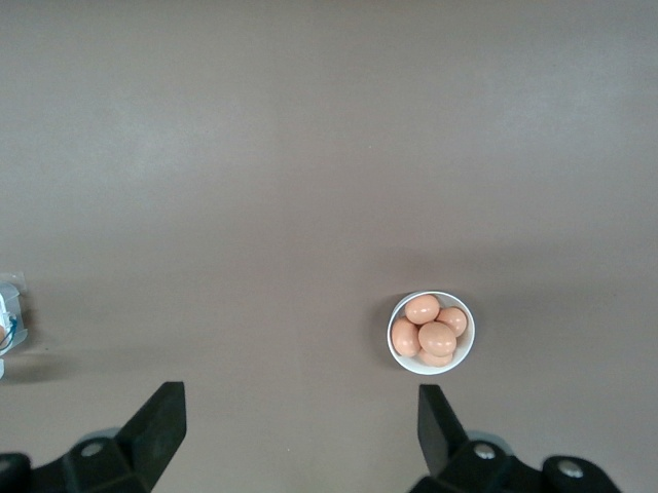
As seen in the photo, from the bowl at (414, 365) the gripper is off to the left.
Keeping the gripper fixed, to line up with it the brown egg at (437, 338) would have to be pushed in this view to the left.
